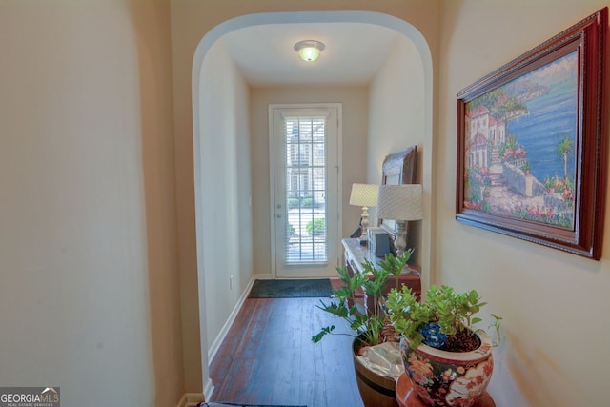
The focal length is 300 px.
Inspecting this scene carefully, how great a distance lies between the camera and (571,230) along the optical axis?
76cm

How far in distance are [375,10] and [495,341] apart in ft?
5.24

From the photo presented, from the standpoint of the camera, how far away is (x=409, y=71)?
2.28m

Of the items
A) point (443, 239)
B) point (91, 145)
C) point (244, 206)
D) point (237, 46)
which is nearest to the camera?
point (91, 145)

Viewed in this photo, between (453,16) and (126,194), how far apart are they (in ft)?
5.41

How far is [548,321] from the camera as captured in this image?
2.81 feet

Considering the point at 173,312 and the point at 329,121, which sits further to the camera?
the point at 329,121

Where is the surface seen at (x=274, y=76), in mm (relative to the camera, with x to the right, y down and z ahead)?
(-359, -1470, 3451)

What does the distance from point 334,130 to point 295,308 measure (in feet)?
7.35

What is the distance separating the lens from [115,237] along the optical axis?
114 cm

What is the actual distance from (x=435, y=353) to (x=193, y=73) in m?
1.69

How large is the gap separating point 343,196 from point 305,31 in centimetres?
210

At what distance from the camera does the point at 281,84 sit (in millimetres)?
3727

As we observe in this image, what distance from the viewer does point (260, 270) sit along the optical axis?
4031mm

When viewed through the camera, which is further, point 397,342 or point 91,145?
point 397,342

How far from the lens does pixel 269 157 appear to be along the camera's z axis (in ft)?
12.8

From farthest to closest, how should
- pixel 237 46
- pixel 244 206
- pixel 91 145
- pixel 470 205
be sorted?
pixel 244 206 > pixel 237 46 > pixel 470 205 > pixel 91 145

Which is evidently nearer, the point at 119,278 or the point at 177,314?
the point at 119,278

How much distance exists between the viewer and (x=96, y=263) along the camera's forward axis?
3.40 ft

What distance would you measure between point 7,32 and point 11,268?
58 centimetres

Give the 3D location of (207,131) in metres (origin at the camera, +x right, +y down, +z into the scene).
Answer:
(-0.74, -0.55, 2.25)

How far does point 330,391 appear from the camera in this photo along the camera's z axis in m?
1.92

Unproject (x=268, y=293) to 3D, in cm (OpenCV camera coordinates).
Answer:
(-44, 107, 357)
